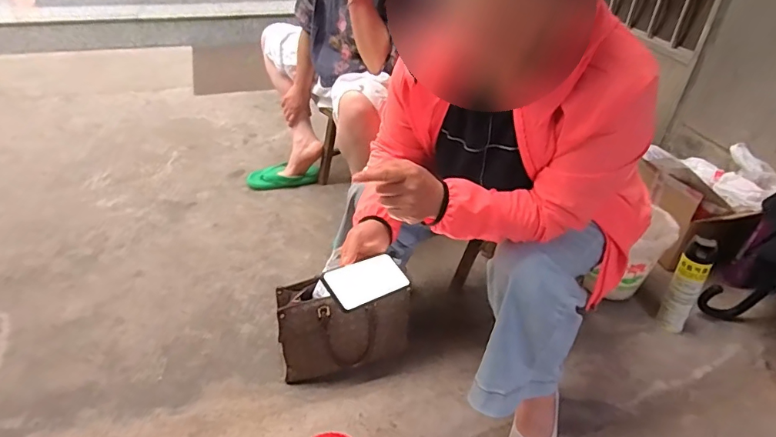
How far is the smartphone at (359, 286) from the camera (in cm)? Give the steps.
Opposite edges: (322, 292), (399, 267)
True size across the line of sight ≈ 13.5 cm
Apparent size = √((399 − 322)² + (292 − 267)²) = 81 px
Focal length ≈ 470 px
Depth = focal length × true size / apparent size = 470 × 13.5 / 81 = 78.3 cm
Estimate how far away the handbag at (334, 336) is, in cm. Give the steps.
Opposite edges: (277, 329), (407, 329)
True size across the line of sight ≈ 30.3 cm
Apparent size = 407 − 277 = 130 px
Depth = focal length × true size / apparent size = 470 × 30.3 / 130 = 109.5 cm
